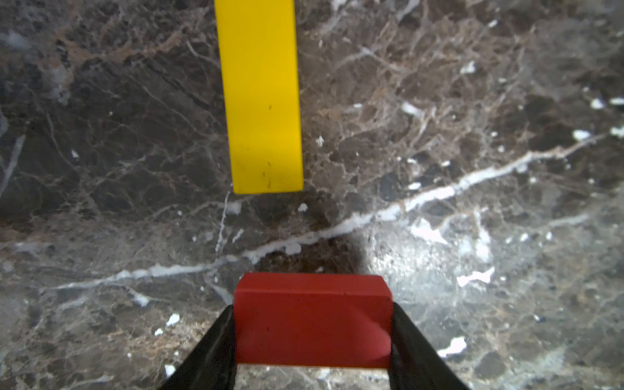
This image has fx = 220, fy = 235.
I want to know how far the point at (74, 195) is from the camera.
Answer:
11.0 centimetres
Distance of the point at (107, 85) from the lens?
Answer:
10.1 centimetres
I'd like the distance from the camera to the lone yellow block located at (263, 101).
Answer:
8.6 centimetres
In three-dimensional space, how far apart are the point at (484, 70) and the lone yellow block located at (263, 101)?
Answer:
9.7 centimetres
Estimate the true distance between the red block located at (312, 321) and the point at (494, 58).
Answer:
12.9 centimetres
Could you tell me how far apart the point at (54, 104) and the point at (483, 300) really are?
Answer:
22.9 centimetres
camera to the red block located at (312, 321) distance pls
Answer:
8.2 centimetres
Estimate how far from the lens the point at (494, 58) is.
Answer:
9.5 centimetres
